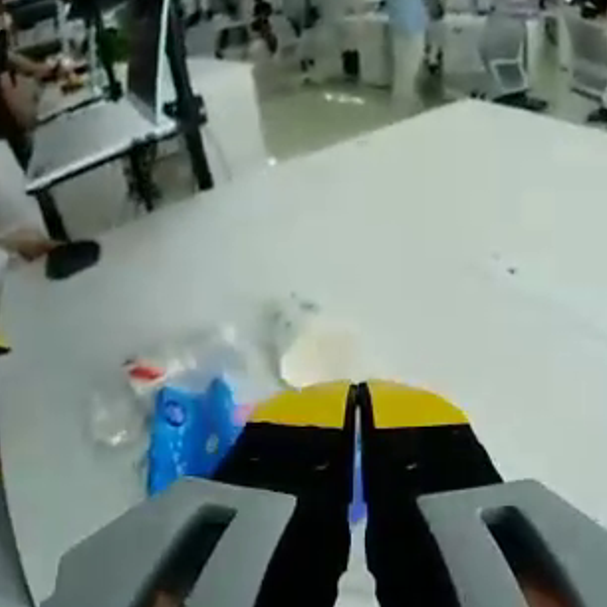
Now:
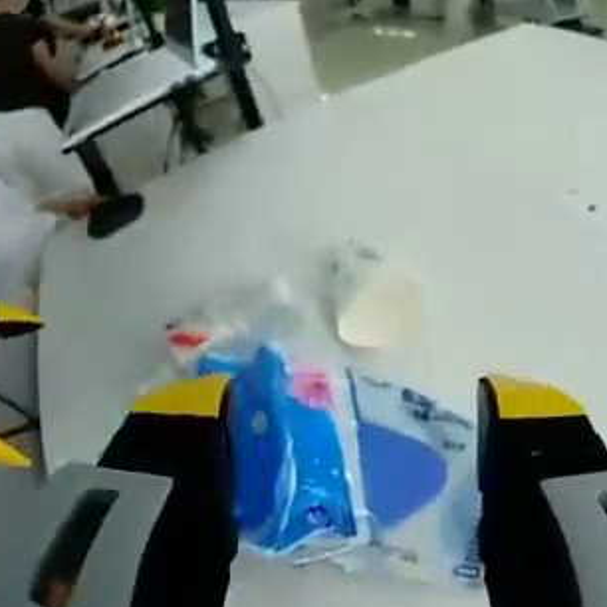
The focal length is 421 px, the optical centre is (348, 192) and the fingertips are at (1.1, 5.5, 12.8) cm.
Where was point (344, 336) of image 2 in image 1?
[285, 375]
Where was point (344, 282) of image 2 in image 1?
[284, 328]
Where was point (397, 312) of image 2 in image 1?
[333, 357]
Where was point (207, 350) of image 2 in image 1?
[165, 383]
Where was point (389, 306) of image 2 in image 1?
[326, 352]
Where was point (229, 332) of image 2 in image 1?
[180, 368]
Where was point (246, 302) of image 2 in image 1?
[197, 342]
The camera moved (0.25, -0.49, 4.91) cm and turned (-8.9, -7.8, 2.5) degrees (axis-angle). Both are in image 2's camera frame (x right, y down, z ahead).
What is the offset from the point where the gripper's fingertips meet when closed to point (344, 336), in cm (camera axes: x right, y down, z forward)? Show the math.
Match in image 1: (285, 375)
Lens distortion: too large to triangulate
Depth ~ 30.5 cm
Right of the camera ~ -0.4 cm
Down from the camera ~ 10.9 cm
Offset = (right, down, depth) - fingertips = (-0.4, 10.9, 30.5) - (1.1, 5.5, 12.8) = (-1.5, 5.4, 17.7) cm
Would the fingertips close on that exact spot? no
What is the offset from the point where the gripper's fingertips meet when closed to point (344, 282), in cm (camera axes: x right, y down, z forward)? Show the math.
Match in image 1: (284, 328)
Lens distortion: too large to triangulate
Depth ~ 31.3 cm
Right of the camera = (x - centre x) * depth / focal length = (344 - 348) * 31.3 / 421 = -0.3 cm
Down from the camera = (y - centre y) * depth / focal length = (282 - 192) * 31.3 / 421 = 6.7 cm
Offset = (right, down, depth) - fingertips = (-0.3, 6.7, 31.3) - (1.1, 5.5, 12.8) = (-1.4, 1.2, 18.5) cm
Would the fingertips close on that exact spot? no
